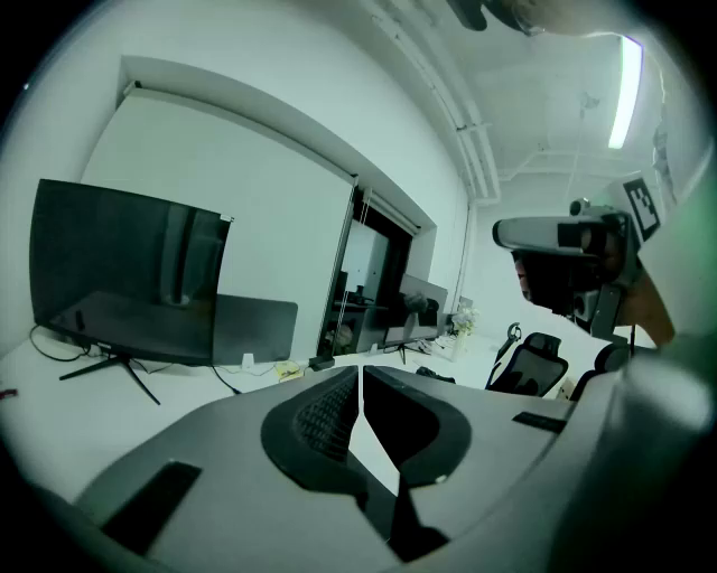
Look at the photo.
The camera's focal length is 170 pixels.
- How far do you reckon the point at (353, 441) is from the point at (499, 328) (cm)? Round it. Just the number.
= 273
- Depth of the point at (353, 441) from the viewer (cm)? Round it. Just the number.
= 34
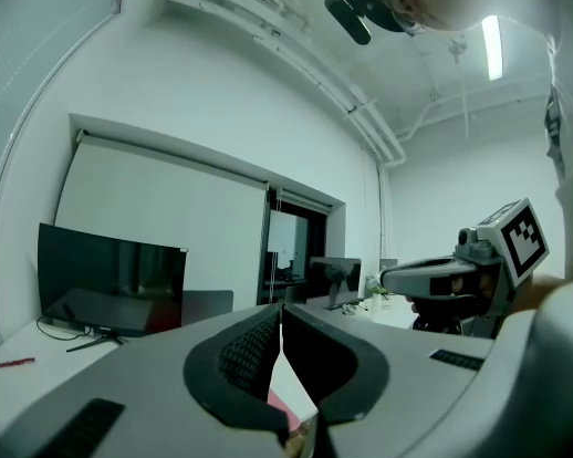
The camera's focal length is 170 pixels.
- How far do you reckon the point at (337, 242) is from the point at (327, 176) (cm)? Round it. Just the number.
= 72
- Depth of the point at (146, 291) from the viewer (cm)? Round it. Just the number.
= 50
